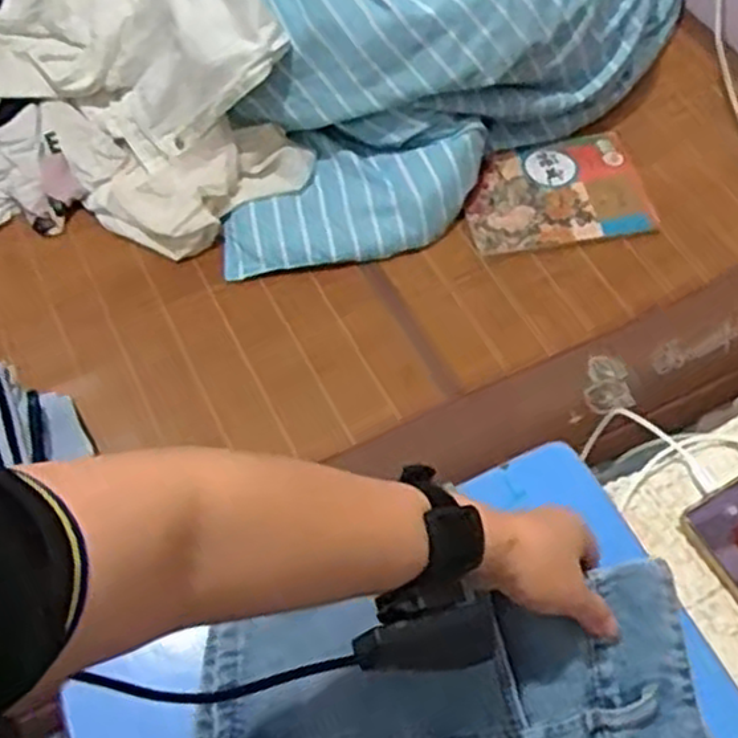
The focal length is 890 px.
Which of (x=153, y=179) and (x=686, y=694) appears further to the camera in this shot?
(x=153, y=179)

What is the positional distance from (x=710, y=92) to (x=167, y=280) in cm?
85.9

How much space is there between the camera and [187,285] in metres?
1.139

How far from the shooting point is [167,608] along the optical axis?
0.373 metres

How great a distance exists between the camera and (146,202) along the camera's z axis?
1.159m

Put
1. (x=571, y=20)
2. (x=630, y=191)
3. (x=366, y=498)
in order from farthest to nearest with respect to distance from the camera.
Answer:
(x=630, y=191) > (x=571, y=20) > (x=366, y=498)

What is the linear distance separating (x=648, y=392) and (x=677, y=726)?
2.001 ft

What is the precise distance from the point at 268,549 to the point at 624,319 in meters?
0.834

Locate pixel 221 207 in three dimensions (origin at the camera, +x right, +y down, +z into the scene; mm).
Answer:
(-193, -212, 1159)

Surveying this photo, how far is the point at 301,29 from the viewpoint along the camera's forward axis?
1.051 meters

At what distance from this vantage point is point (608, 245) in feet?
3.868

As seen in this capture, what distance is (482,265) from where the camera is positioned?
1.163 meters

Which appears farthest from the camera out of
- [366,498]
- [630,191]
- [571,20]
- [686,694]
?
[630,191]

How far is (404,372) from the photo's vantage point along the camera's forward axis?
44.55 inches

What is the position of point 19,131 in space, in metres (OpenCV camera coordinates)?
(-0.467, -0.317, 1.174)

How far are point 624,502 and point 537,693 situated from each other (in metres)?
0.186

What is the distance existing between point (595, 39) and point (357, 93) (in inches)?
13.05

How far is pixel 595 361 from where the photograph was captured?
107.9 cm

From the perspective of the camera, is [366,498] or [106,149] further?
[106,149]

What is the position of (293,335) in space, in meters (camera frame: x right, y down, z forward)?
(-0.096, -0.043, 1.136)

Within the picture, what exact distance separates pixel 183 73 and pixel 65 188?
0.713 ft

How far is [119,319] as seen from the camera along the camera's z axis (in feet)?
3.688

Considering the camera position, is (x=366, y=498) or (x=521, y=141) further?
(x=521, y=141)
